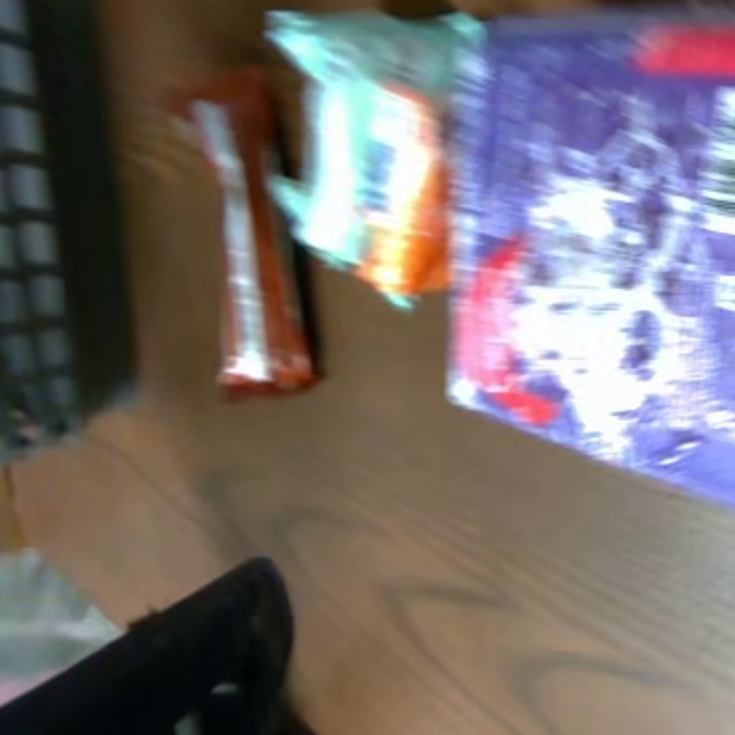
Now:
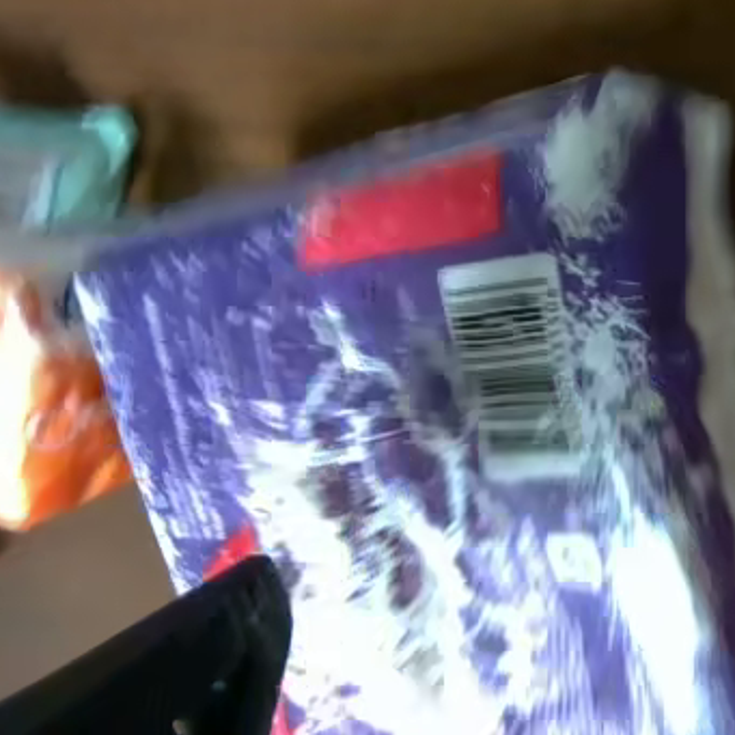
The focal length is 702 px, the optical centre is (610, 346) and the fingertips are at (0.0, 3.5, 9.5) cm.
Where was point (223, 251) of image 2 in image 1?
[574, 48]
